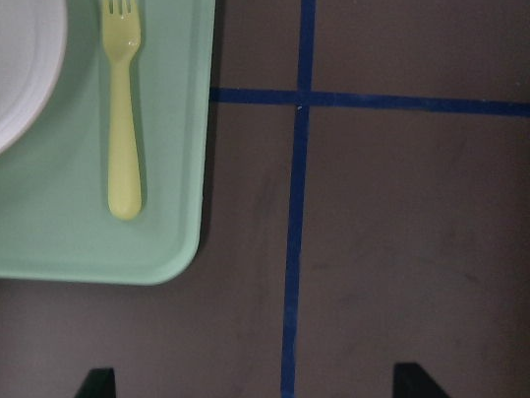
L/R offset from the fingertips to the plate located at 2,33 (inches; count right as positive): -6.3
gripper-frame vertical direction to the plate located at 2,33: up
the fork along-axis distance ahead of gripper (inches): 7.0
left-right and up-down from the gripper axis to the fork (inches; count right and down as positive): -3.2, -7.2
